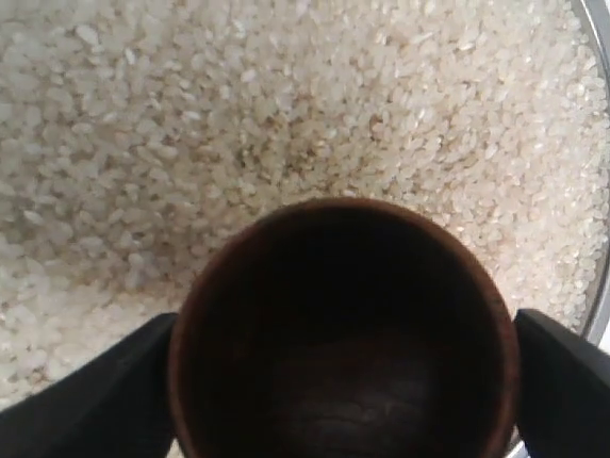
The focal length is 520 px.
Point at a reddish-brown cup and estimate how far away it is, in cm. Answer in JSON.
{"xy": [344, 361], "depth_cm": 14.9}
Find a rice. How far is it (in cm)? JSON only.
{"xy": [162, 121], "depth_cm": 13.4}
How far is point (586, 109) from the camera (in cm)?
17.4
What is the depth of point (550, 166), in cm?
17.3
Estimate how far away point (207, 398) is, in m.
0.116
